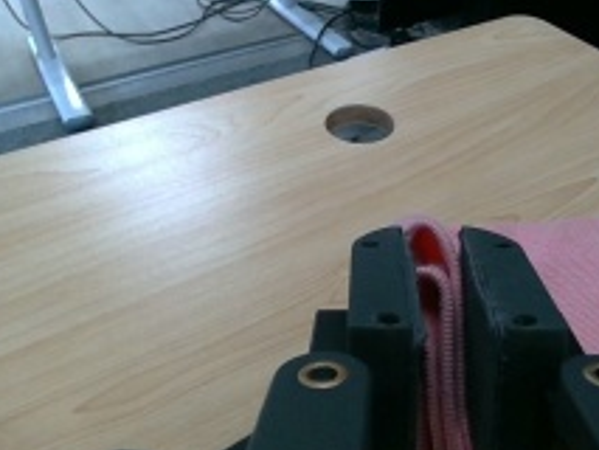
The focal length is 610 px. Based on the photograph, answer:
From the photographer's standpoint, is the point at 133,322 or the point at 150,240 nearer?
the point at 133,322

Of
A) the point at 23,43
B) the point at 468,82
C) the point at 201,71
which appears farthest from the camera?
the point at 23,43

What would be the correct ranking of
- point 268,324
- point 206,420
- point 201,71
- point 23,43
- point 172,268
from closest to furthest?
point 206,420
point 268,324
point 172,268
point 201,71
point 23,43

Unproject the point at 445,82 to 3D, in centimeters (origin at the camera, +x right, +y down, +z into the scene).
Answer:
(11.7, -11.2, 47.6)

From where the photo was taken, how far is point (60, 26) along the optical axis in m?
2.040

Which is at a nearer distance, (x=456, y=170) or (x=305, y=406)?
(x=305, y=406)

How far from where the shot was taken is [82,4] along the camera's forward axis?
2.165 metres

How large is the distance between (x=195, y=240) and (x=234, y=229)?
2.3cm

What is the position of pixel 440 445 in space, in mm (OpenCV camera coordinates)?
(21, 33, 89)

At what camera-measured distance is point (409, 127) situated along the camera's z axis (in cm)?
43.0

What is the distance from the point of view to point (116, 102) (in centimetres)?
169.7

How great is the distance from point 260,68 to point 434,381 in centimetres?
179.4

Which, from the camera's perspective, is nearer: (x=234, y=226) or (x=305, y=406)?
(x=305, y=406)

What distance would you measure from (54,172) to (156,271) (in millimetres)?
117

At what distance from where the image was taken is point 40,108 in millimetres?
1673

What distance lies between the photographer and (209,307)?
0.314 metres

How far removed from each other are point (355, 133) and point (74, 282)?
0.683 ft

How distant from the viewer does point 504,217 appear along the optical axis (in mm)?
356

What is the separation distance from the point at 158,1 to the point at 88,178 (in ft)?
6.416

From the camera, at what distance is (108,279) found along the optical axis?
0.332m

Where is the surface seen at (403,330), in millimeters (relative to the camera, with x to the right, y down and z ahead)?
(14, 14, 79)

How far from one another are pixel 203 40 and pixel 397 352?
198.8cm

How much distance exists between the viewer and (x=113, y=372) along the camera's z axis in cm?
28.8
